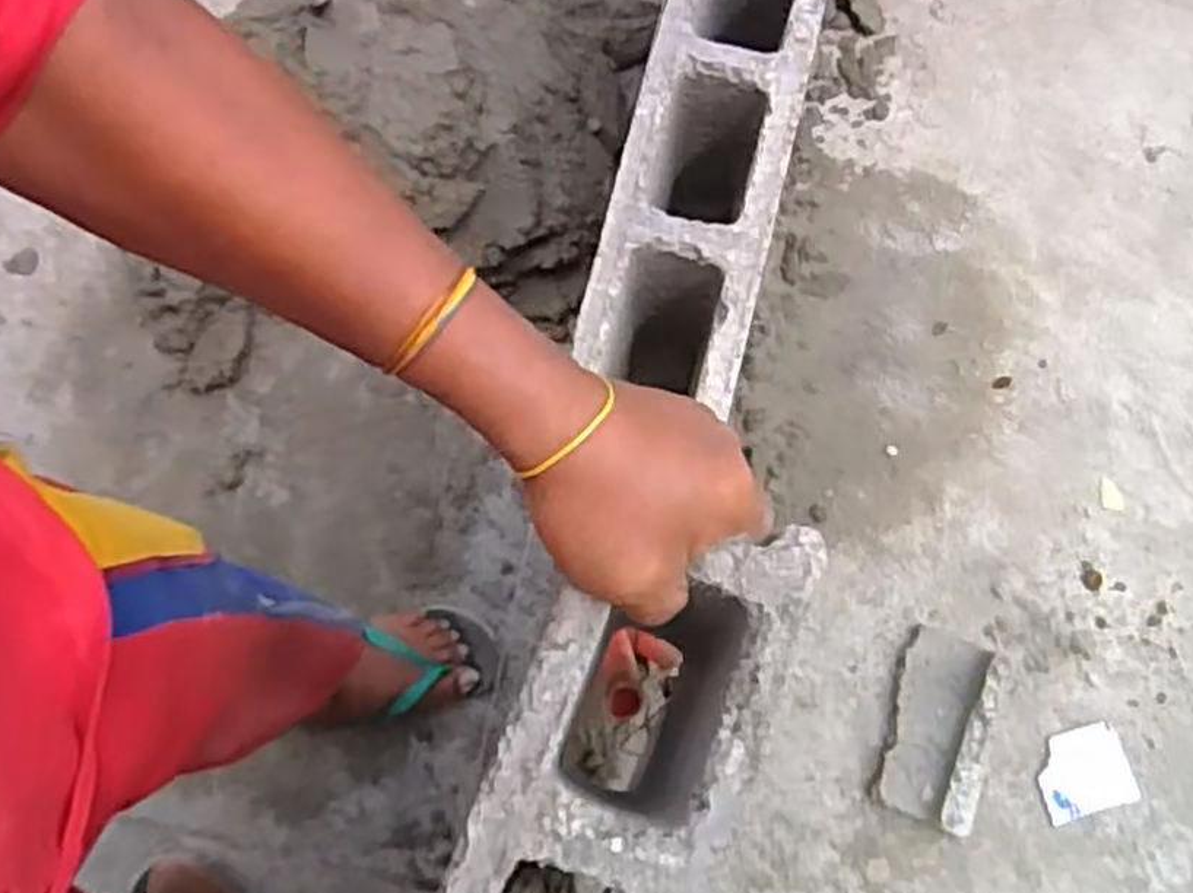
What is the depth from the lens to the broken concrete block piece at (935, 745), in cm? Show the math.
Edge pixels: (957, 638), (919, 823)
Actual size across the view ≈ 20.7 cm
Size in the image = √((957 - 919)² + (823 - 638)²) = 189 px
Focal length ≈ 1070 px
Depth = focal length · actual size / size in the image = 1070 · 20.7 / 189 = 117.2 cm
